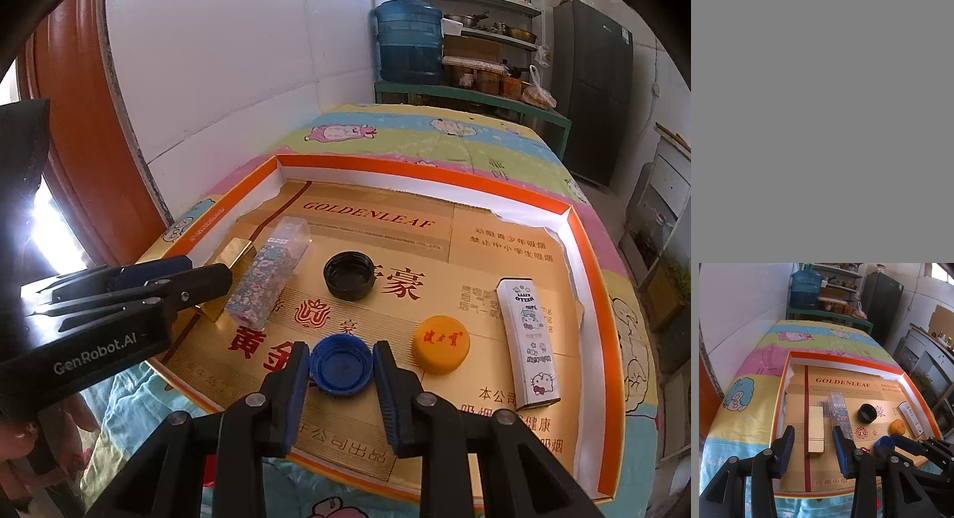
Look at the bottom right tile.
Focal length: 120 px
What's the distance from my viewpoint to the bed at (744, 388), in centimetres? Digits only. 18.3
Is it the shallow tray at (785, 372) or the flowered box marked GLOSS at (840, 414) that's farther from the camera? shallow tray
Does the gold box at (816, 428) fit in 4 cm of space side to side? yes
